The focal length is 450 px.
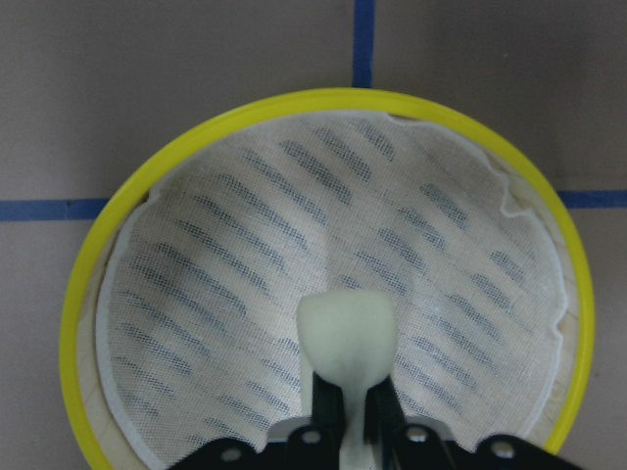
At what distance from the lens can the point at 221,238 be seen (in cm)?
19.8

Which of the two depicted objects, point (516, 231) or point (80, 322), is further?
point (516, 231)

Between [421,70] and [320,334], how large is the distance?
14.4 cm

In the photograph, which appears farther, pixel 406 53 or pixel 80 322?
pixel 406 53

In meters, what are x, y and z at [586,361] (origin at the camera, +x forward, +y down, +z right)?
(0.207, 0.059, 0.123)

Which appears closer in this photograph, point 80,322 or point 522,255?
point 80,322

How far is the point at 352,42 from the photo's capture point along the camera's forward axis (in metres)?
0.214

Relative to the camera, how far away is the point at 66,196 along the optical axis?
216mm

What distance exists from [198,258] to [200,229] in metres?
0.013

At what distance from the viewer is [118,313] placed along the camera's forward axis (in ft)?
0.644

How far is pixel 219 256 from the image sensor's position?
200mm

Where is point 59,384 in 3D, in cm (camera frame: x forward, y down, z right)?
(23.7, 7.9, -13.6)

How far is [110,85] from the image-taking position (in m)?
0.207

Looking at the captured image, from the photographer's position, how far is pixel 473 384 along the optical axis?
0.223 metres

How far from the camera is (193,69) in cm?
20.9

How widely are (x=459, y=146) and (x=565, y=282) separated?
0.256 ft

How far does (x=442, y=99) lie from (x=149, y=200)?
0.147 m

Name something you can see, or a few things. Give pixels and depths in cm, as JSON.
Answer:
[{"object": "white spatula", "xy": [347, 329], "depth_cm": 14.6}]
